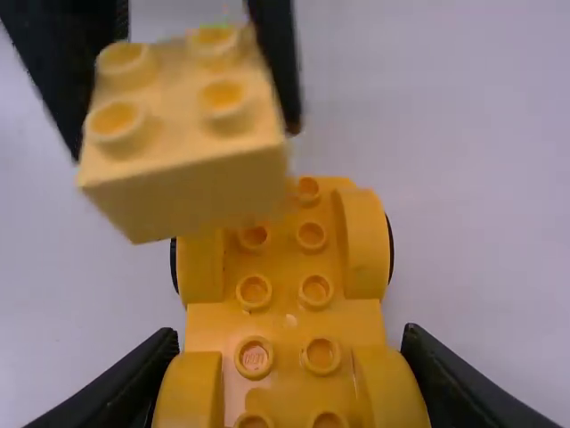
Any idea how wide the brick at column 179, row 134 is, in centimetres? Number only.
3.1
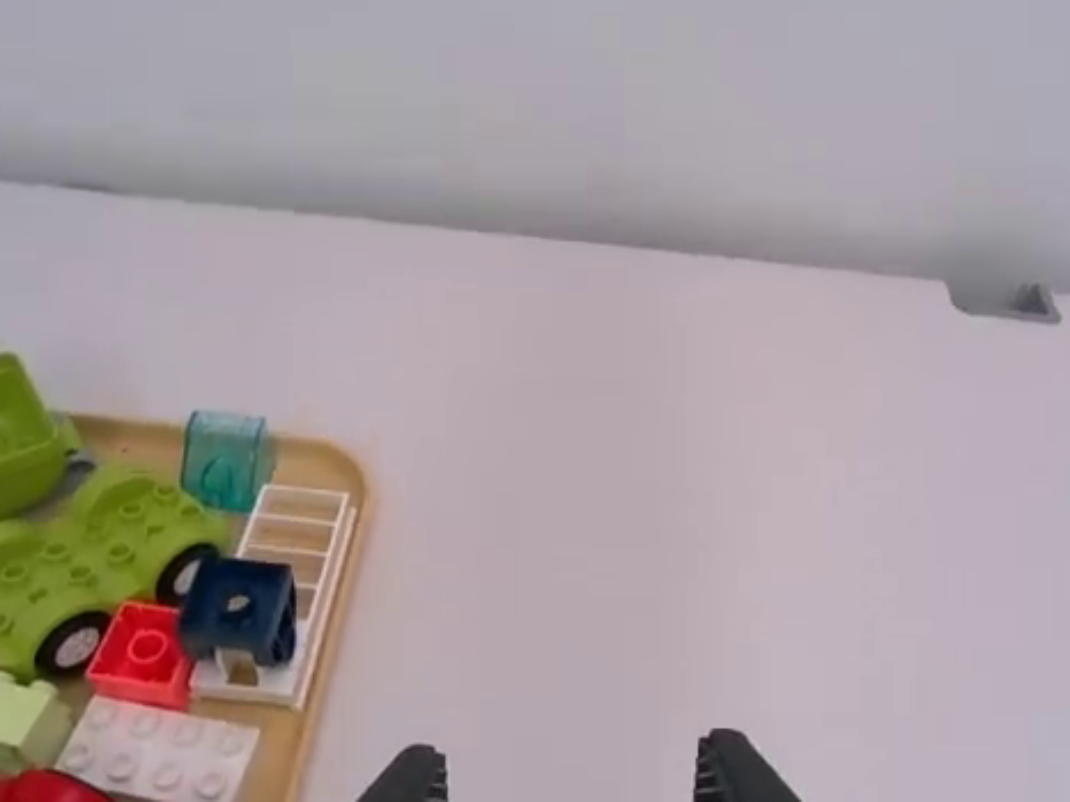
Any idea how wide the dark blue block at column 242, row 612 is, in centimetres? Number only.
3.8
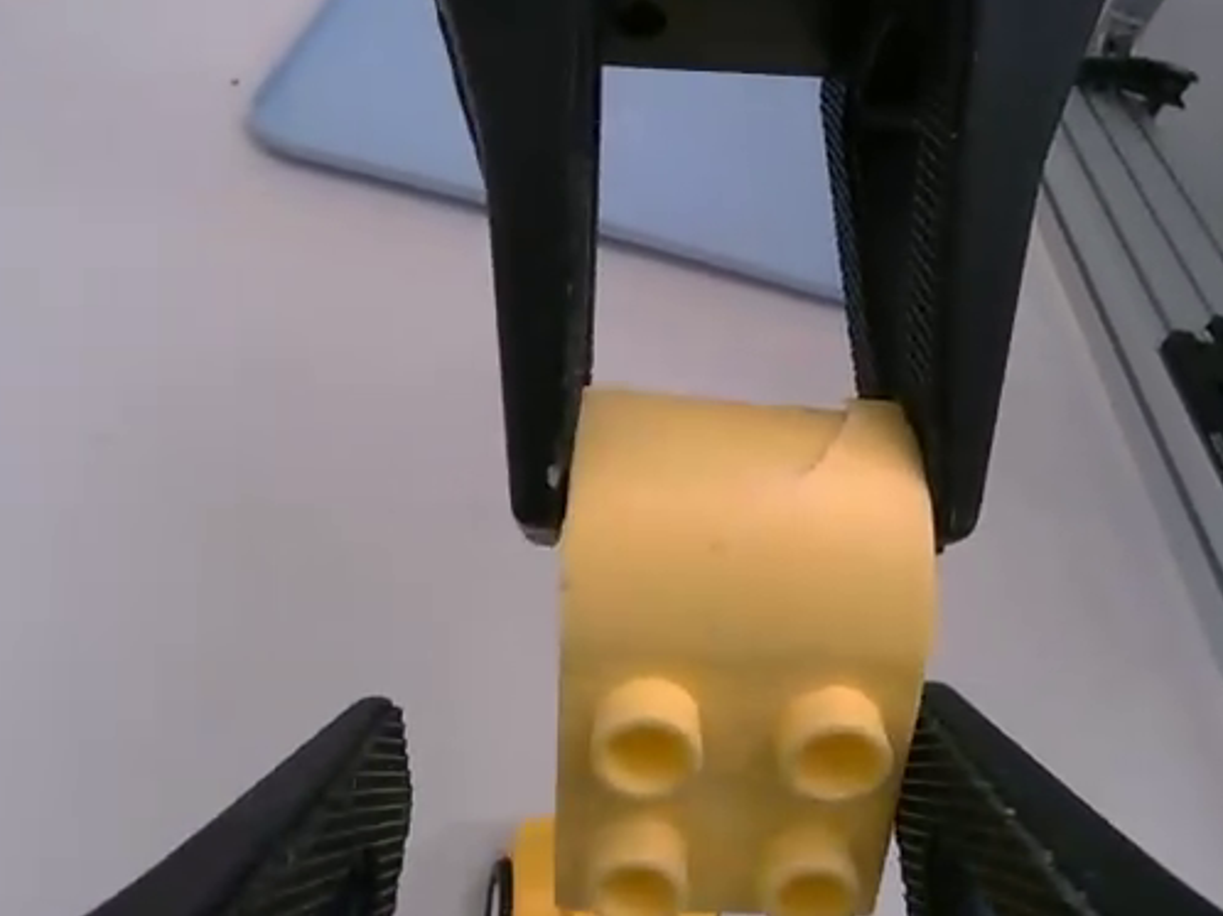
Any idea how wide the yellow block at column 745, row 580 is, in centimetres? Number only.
3.2
